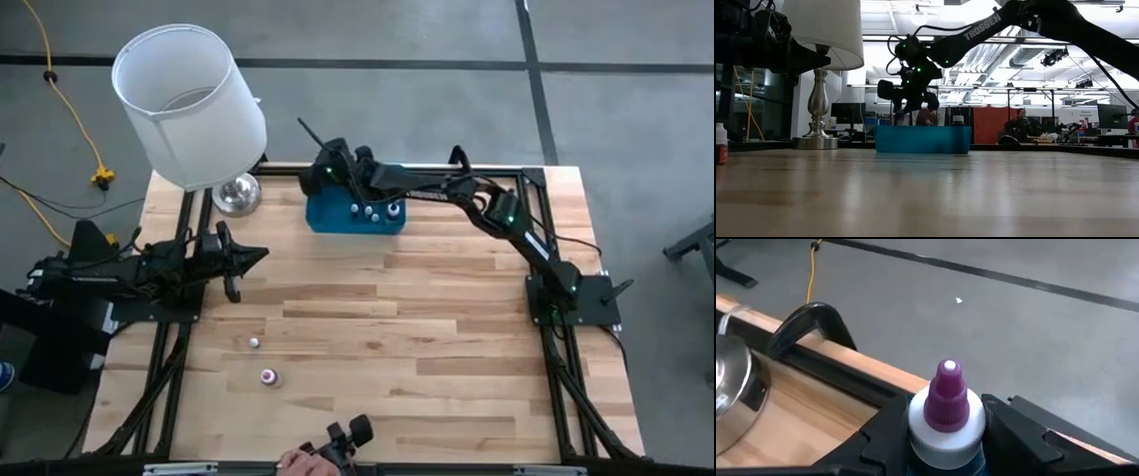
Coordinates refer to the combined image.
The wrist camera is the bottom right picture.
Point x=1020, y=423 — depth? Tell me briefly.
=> Estimated at 0.08 meters.
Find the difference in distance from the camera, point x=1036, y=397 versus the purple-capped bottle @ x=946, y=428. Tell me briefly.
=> My estimate is 1.07 meters.
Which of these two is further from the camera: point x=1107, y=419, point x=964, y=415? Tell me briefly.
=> Point x=1107, y=419.
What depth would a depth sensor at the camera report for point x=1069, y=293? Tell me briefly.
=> Estimated at 1.52 meters.
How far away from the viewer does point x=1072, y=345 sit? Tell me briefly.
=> Maybe 1.31 meters.
